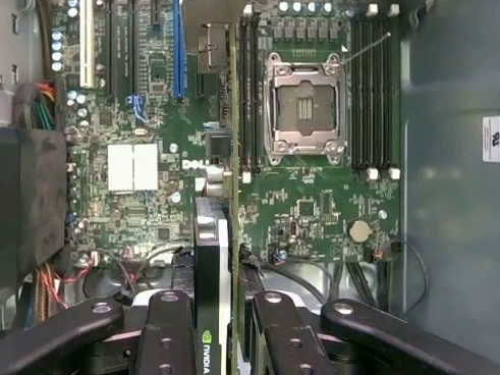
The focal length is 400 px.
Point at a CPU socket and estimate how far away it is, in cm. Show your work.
Location: (302, 93)
Opposite edges: (304, 63), (304, 154)
Size in pixels = 154 − 63 = 91 px
Actual size ≈ 8.3 cm
Depth = focal length × actual size / size in pixels = 400 × 8.3 / 91 = 36.5 cm
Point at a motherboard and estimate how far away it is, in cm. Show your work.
Location: (314, 47)
Opposite edges: (66, 100), (398, 97)
Size in pixels = √((398 − 66)² + (100 − 97)²) = 332 px
Actual size ≈ 30.5 cm
Depth = focal length × actual size / size in pixels = 400 × 30.5 / 332 = 36.7 cm
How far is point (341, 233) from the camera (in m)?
0.373
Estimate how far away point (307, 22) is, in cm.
36.9
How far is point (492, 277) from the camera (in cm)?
25.9
